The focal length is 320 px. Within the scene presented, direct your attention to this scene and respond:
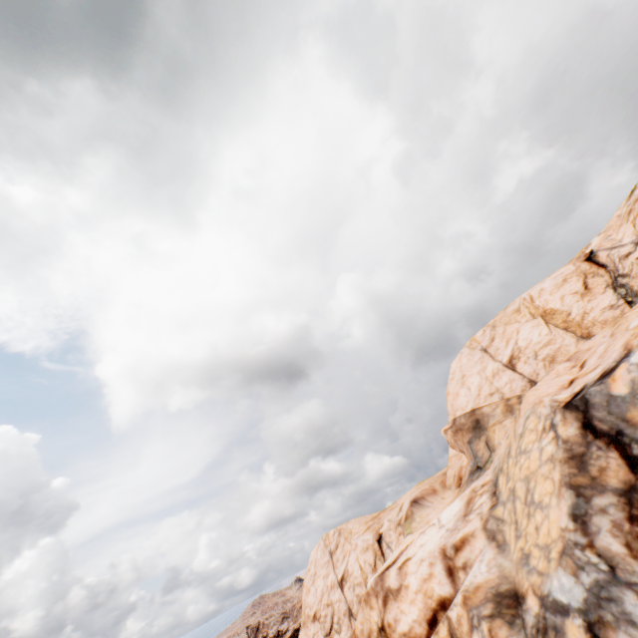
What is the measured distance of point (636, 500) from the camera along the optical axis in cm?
988

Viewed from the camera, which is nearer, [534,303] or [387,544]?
[534,303]

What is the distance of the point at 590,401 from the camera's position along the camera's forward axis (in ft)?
38.5

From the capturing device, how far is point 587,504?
10445 millimetres

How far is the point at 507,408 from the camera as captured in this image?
29.9 meters

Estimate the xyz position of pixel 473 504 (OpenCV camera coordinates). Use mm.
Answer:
(7921, 9562, 16406)

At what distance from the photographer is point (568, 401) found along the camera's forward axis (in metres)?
12.5

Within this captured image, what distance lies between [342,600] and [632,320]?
49.8 metres

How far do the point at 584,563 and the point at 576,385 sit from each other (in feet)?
21.0

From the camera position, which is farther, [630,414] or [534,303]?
[534,303]

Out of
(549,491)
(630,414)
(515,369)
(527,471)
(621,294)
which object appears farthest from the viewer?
(515,369)

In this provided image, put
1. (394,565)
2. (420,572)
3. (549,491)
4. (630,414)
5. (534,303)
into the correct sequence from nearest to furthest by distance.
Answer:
(630,414) → (549,491) → (420,572) → (394,565) → (534,303)

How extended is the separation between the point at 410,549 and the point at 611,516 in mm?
10564

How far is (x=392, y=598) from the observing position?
653 inches

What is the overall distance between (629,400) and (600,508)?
3.71 meters

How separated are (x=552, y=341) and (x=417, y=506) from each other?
22.0m

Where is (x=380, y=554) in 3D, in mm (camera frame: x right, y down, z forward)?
(7285, 28015, 37906)

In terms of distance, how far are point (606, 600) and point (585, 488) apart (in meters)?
3.05

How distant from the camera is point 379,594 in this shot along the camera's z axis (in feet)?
56.4

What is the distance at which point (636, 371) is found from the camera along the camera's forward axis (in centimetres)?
1082

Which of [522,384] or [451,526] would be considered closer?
[451,526]

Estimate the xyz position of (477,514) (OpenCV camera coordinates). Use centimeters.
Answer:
(773, 958, 1560)

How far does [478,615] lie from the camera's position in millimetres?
12039
